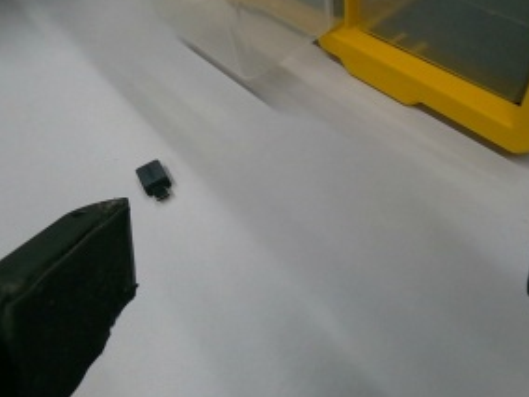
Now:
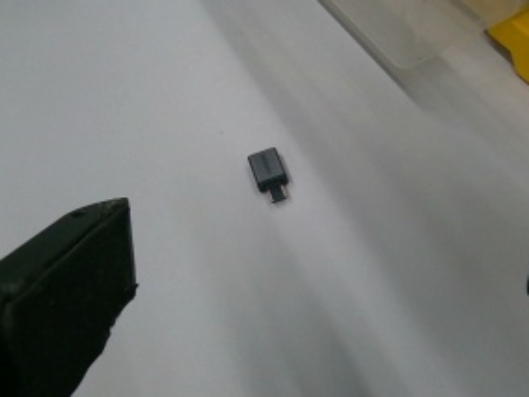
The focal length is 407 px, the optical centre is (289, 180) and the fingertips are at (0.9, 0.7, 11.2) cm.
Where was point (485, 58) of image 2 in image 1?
[324, 67]
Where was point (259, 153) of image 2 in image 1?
[145, 165]
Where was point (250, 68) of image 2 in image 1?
[137, 106]
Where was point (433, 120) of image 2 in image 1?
[287, 117]
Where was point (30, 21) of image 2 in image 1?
out of view
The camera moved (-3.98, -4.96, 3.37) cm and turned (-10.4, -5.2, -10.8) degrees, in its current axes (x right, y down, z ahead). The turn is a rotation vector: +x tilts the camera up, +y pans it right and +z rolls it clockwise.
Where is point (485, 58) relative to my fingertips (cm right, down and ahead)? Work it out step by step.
Same point in image 1: (324, 67)
Lens distortion: small
With the camera's turn undone = (324, 67) rotated by (10.4, 5.2, 10.8) degrees = (395, -7)
Shift in x = 395 − 485 = -90 px
Pixels from centre = 395 − 289 = 106 px
Depth = (focal length × move right − pixels from centre × move ahead) / shift = (407 × (-3.98) − 106 × 3.37) / (-90) = (-1619.86 − 357.22) / (-90) = -1977.08 / (-90) = 22.0 cm
Right of the camera = (x − centre x) × depth / focal length = (485 − 289) × 22.0 / 407 = 10.6 cm
Down from the camera = (y − centre y) × depth / focal length = (58 − 180) × 22.0 / 407 = -6.6 cm
Offset = (right, down, depth) − fingertips = (10.6, -6.6, 22.0) − (0.9, 0.7, 11.2) = (9.7, -7.3, 10.8) cm
If I closed now, would that point be between the fingertips? no
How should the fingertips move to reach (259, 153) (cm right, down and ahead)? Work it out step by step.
Same point in image 1: (145, 165)
Lens distortion: small
With the camera's turn undone = (145, 165) rotated by (10.4, 5.2, 10.8) degrees = (194, 68)
Shift in y = 68 − 153 = -85 px
Pixels from centre = 68 − 180 = -112 px
Depth = (focal length × move down − pixels from centre × move ahead) / shift = (407 × (-4.96) − (-112) × 3.37) / (-85) = (-2018.72 − (-377.44)) / (-85) = -1641.28 / (-85) = 19.3 cm
Right of the camera = (x − centre x) × depth / focal length = (259 − 289) × 19.3 / 407 = -1.4 cm
Down from the camera = (y − centre y) × depth / focal length = (153 − 180) × 19.3 / 407 = -1.3 cm
Offset = (right, down, depth) − fingertips = (-1.4, -1.3, 19.3) − (0.9, 0.7, 11.2) = (-2.3, -2.0, 8.1) cm
If I closed now, would that point be between the fingertips? no
